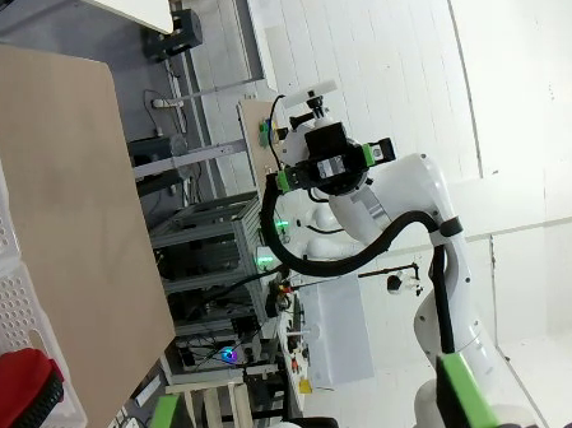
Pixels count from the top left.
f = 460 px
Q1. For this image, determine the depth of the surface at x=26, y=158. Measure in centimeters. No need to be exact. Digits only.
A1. 58

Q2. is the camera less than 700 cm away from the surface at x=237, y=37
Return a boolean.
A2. True

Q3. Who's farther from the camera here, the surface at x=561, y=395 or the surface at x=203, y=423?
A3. surface at x=561, y=395

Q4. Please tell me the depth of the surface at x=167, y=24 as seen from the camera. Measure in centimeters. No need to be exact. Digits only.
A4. 129

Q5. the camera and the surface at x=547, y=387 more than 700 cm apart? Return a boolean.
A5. False

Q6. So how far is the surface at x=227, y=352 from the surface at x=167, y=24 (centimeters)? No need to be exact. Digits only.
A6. 202

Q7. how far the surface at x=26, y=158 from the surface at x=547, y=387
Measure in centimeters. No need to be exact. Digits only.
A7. 426

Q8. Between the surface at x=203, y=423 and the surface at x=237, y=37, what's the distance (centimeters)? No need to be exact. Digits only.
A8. 322

